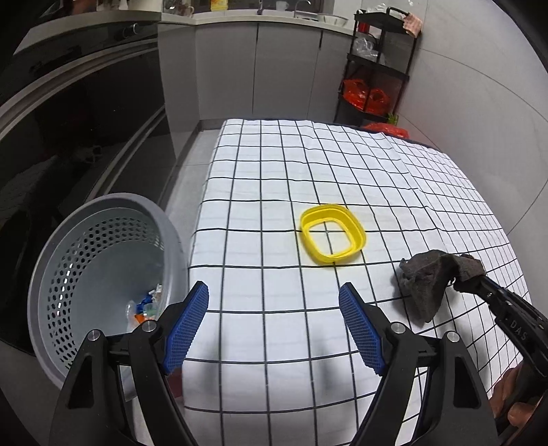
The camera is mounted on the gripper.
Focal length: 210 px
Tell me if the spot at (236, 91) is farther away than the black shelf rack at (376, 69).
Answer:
Yes
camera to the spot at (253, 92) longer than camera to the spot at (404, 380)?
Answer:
Yes
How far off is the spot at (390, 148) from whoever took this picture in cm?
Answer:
I'd say 41.1 cm.
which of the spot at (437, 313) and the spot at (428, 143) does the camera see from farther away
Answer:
The spot at (428, 143) is further away.
